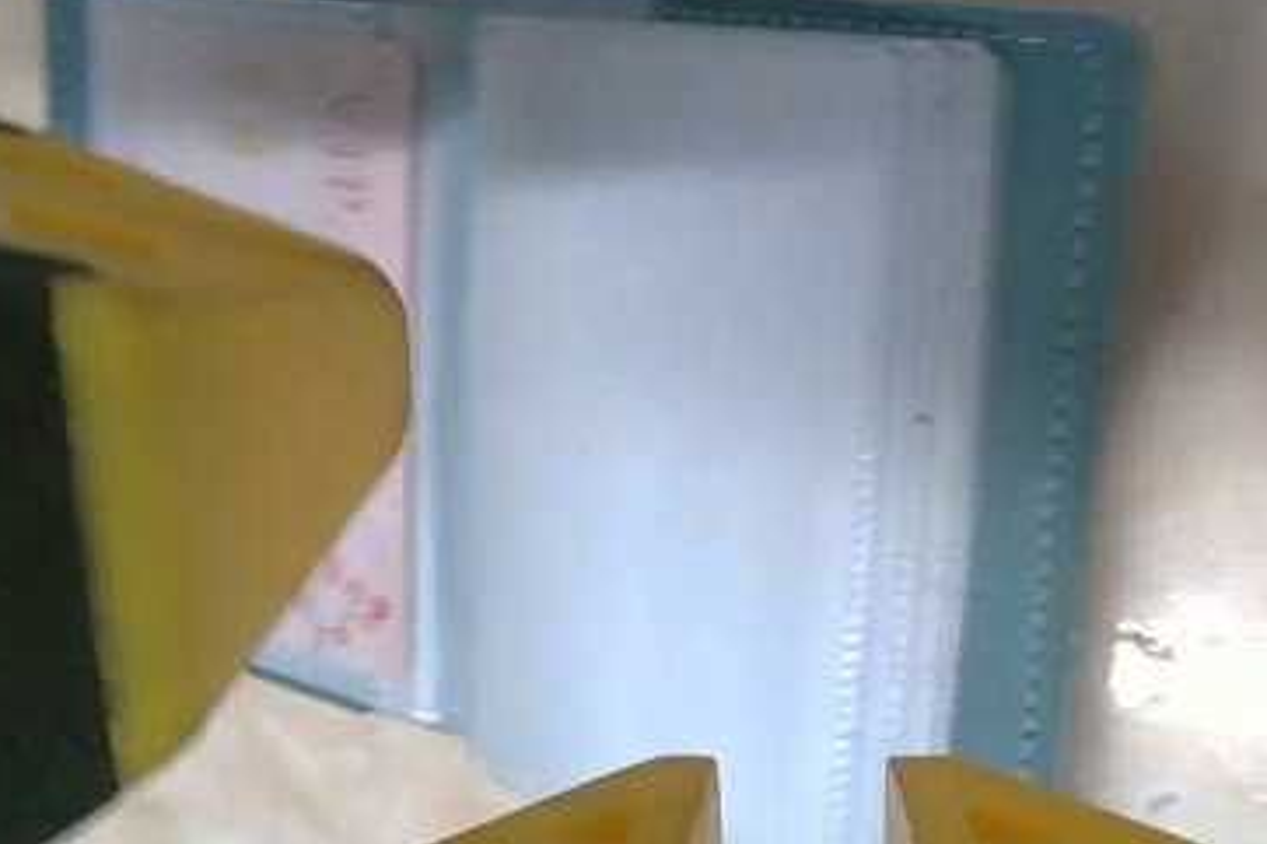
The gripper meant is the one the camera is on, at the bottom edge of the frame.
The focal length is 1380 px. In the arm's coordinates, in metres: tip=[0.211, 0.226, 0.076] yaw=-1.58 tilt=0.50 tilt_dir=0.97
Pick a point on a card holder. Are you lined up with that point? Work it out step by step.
Card holder: at (750, 267)
Where the gripper would land: (1023, 548)
Offset right in the image ~ -0.029 m
Offset up in the image ~ 0.029 m
Image right, in the arm's axes = (cos(yaw), sin(yaw)) = (cos(-1.58), sin(-1.58)) = (-0.009, -1.000)
Image up, in the arm's axes = (-sin(yaw), cos(yaw)) = (1.000, -0.009)
Move = offset right * image right + offset up * image up = -0.029 * (-0.009, -1.000) + 0.029 * (1.000, -0.009) = (0.029, 0.029) m
New position = tip + move = (0.211, 0.226) + (0.029, 0.029) = (0.240, 0.255) m
Distance to move = sqrt(0.029**2 + 0.029**2) = 0.041 m
Lined up (within 0.02 m)? 0.041 >= 0.02, so no
